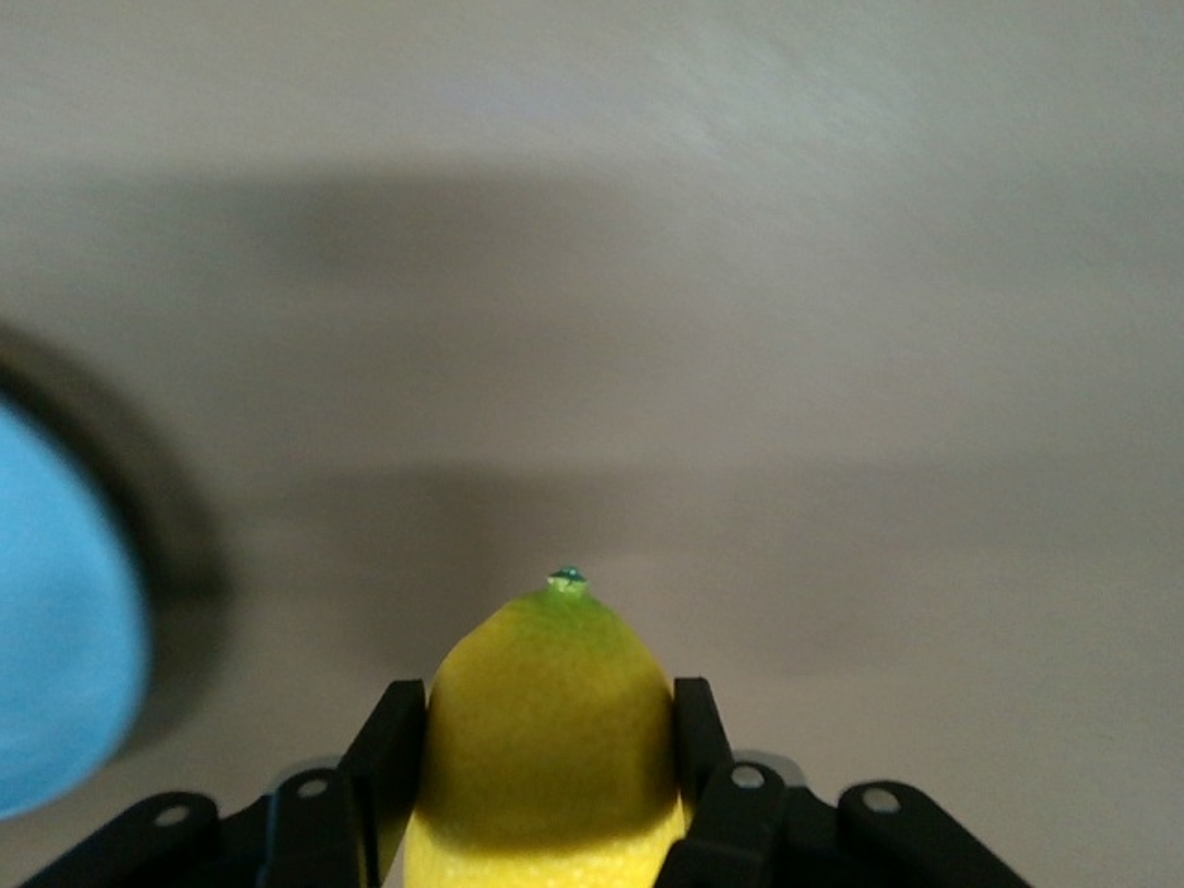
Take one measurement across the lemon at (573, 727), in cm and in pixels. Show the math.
Actual size ~ 4.7 cm
Endpoints: (428, 727), (670, 727)
Size in pixels = 670 - 428 = 242 px
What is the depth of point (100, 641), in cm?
24.3
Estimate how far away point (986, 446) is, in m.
0.24
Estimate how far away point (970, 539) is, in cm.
25.7
